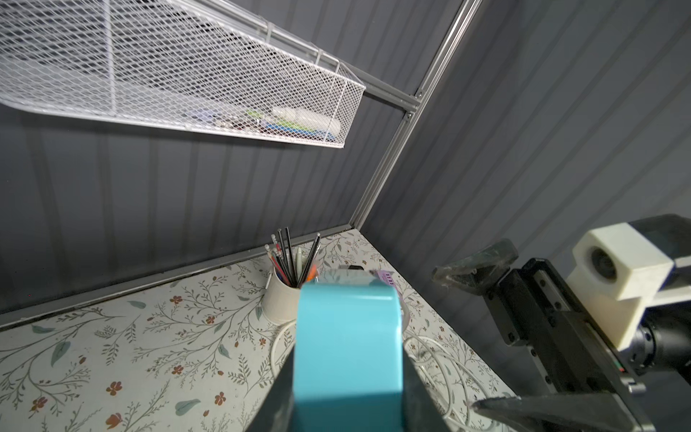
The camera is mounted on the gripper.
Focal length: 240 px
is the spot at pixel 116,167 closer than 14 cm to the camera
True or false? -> False
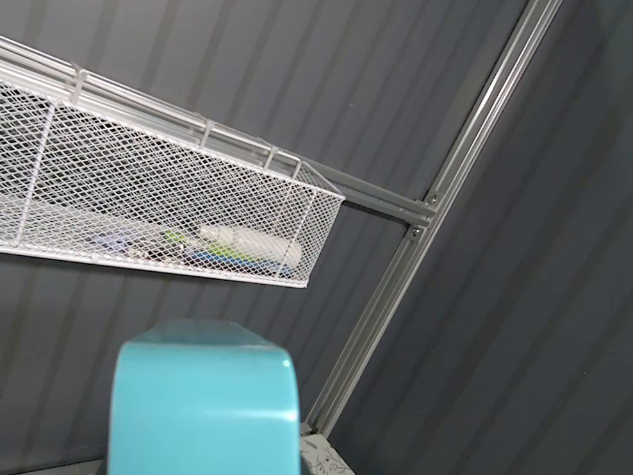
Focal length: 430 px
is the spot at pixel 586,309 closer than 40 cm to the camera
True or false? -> False
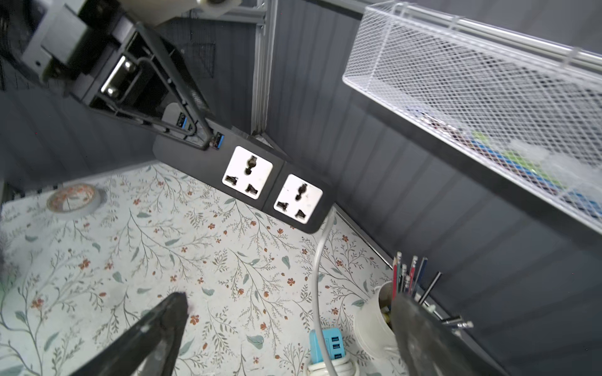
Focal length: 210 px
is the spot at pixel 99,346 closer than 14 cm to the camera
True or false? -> False
